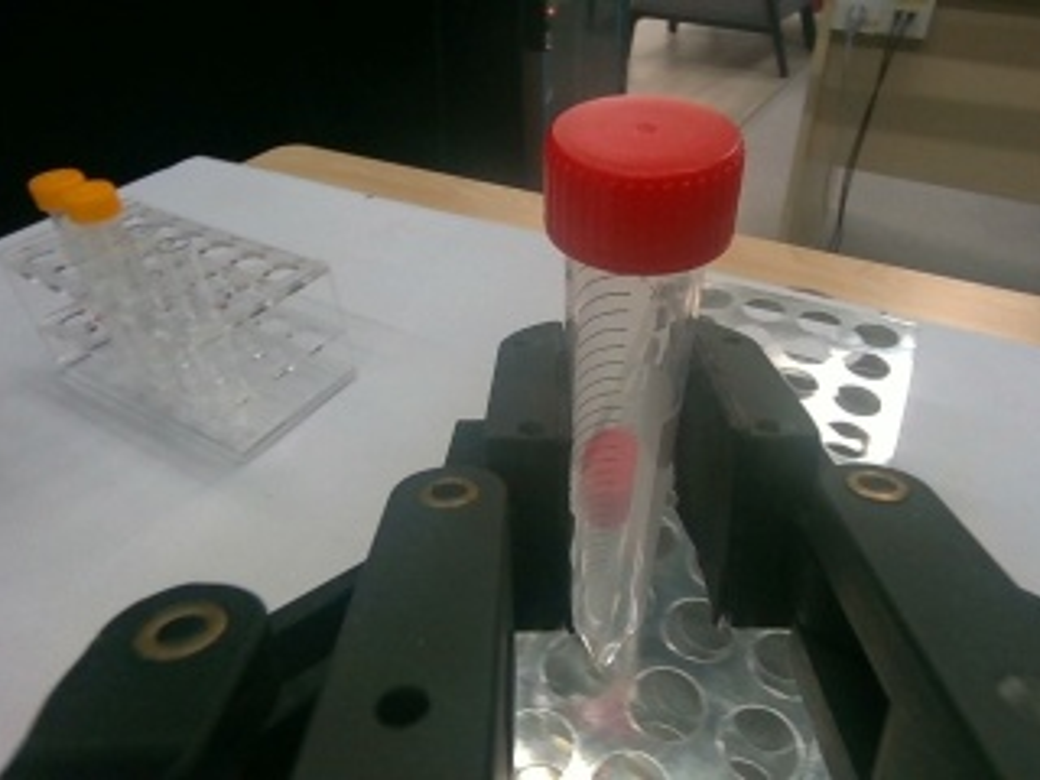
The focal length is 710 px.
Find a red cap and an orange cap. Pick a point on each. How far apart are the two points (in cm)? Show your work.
Red cap: at (641, 154), depth ≈ 6.5 cm
Orange cap: at (56, 180), depth ≈ 30.8 cm
Offset in the image plane ≈ 24.3 cm
Depth offset = 30.8 - 6.5 = 24.3 cm
Distance = √(offset in the image plane² + depth offset²) = √(24.3² + 24.3²) = 34.4 cm
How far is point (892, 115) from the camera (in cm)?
140.0
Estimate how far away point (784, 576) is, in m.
0.081
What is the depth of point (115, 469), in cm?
34.0
